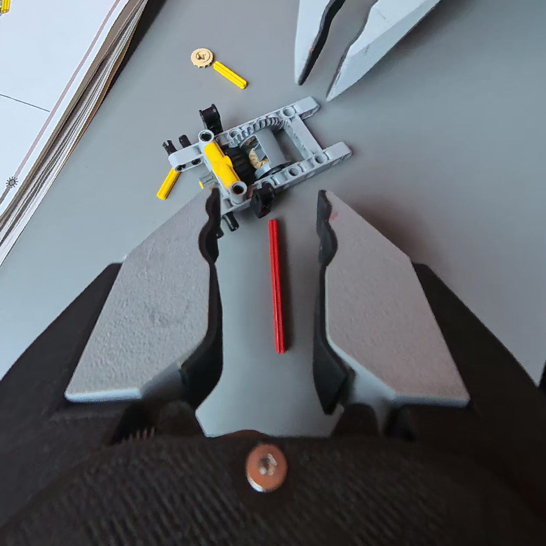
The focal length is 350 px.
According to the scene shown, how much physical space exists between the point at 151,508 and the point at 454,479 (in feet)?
0.14

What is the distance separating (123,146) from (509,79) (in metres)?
0.23

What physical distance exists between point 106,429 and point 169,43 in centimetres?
21.4

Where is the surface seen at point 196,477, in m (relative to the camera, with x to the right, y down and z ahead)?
(-0.011, 0.028, 0.053)

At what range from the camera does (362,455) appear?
0.182 feet

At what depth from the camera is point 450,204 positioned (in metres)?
0.18

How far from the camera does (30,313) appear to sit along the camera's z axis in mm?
167

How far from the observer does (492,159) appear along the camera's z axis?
0.609 feet

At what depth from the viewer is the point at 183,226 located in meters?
0.11

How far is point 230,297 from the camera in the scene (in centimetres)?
17.1

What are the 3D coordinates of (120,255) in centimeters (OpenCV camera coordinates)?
(-7.5, -1.1, 17.3)

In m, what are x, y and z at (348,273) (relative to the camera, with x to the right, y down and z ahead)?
(0.020, -0.001, 0.091)

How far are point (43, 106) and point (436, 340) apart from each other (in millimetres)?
212

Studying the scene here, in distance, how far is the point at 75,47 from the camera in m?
0.18

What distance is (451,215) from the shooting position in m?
0.18

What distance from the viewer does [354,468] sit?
5.4cm
